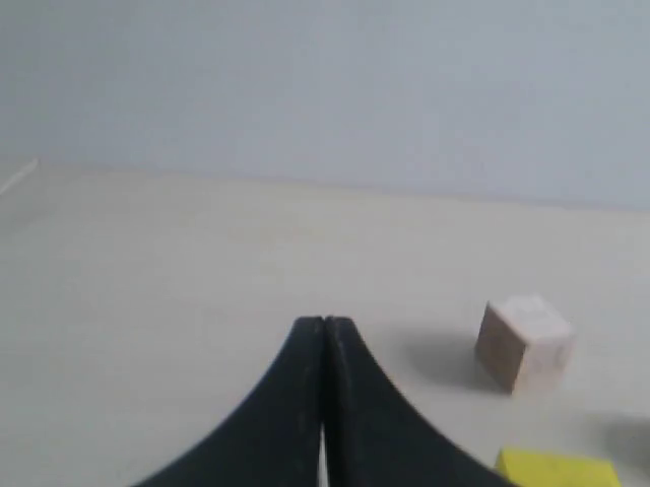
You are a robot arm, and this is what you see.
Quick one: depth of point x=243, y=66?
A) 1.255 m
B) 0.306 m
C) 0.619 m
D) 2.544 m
C)
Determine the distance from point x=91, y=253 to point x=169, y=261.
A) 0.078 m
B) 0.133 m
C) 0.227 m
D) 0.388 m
A)
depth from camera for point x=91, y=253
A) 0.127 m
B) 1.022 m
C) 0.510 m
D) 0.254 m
C)
